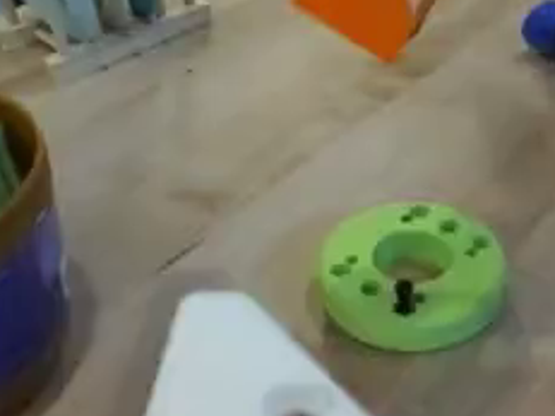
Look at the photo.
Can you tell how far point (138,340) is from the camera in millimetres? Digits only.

408

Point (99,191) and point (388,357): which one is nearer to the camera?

point (388,357)

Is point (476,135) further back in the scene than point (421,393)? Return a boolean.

True

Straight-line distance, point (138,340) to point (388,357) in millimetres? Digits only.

113

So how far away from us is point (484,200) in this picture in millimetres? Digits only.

467

